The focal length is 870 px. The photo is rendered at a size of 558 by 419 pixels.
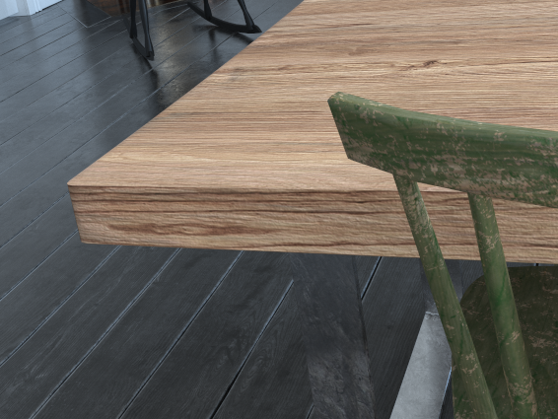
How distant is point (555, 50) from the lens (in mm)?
960

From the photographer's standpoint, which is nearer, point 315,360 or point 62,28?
point 315,360

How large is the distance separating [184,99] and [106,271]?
4.11 ft

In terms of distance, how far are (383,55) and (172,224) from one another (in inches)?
15.2

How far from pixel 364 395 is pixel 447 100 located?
17.5 inches

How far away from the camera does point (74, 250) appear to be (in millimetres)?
2312

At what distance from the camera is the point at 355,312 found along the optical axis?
3.59 ft

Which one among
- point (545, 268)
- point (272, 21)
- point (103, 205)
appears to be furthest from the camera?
point (272, 21)

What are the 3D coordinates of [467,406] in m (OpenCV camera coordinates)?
(0.18, 0.19, 0.88)

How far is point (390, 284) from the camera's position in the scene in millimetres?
1930

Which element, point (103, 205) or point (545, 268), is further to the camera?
point (545, 268)

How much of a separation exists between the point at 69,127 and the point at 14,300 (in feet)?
3.90

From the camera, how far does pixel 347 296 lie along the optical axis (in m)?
1.09

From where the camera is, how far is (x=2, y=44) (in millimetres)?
4591

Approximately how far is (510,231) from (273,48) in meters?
0.55

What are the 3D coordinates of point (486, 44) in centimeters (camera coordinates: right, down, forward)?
(25, -20, 102)

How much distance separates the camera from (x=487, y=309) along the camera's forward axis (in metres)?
1.02

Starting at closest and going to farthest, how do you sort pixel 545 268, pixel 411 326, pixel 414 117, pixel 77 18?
pixel 414 117, pixel 545 268, pixel 411 326, pixel 77 18

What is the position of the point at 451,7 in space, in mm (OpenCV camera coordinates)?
(245, -284, 1201)

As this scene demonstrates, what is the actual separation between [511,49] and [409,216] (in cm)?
45

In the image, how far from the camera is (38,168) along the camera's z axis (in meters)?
2.88

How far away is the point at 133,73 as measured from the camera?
3719mm
